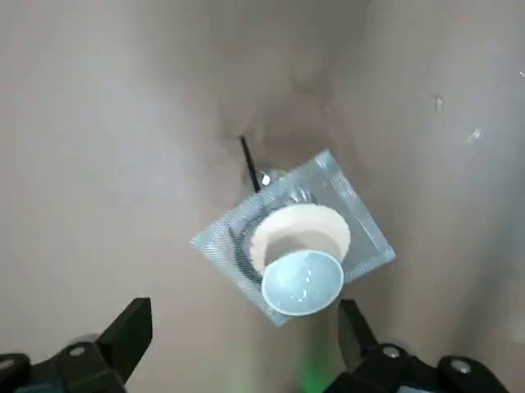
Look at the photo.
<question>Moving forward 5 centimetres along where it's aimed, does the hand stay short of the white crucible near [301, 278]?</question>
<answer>yes</answer>
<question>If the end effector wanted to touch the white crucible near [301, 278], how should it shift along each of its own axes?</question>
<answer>right: 3.6 centimetres, down: 2.3 centimetres and forward: 9.3 centimetres</answer>
